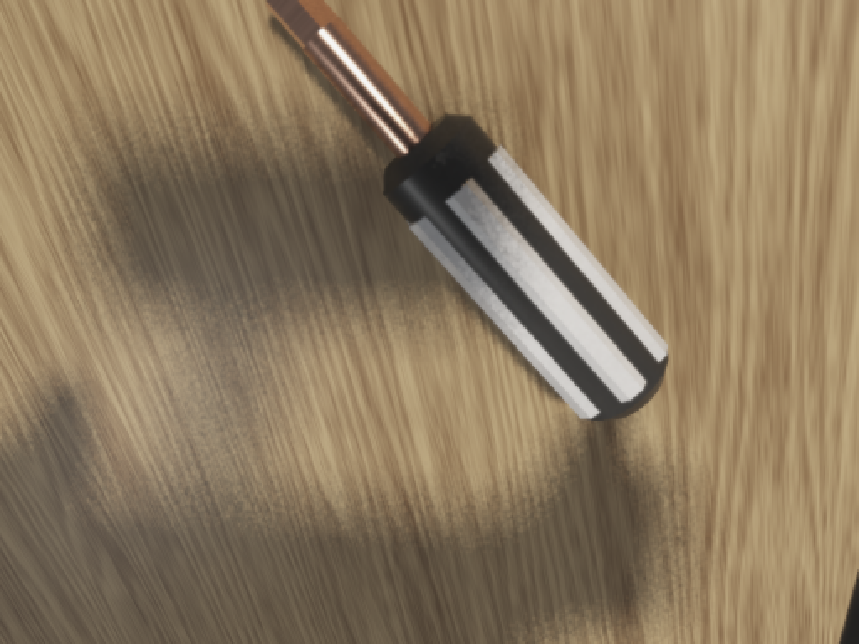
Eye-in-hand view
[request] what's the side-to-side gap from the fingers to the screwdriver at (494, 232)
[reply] With respect to the gripper tips, the lateral displacement of the screwdriver at (494, 232) is 1.9 centimetres right.
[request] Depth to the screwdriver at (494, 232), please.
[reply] Measured from the camera, the screwdriver at (494, 232) is 13.7 centimetres away.
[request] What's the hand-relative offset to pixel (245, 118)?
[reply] The end effector reaches pixel (245, 118) with its fingertips after moving 2.9 centimetres left, 3.9 centimetres up and 9.4 centimetres forward.
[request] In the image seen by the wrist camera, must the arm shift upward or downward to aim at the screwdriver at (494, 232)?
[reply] To point straight at the screwdriver at (494, 232), the robot's hand shifts in its camera picture up.
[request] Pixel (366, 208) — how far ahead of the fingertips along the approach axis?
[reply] The remaining forward travel before the fingers are even with pixel (366, 208) is 9.1 centimetres.
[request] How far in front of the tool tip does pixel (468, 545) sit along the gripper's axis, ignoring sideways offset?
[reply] The forward distance from the fingertips along the tool axis to pixel (468, 545) is 9.5 centimetres.
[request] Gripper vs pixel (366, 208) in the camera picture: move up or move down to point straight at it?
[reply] Judging by the wrist camera, the tool tip reaches alignment with pixel (366, 208) by moving up.
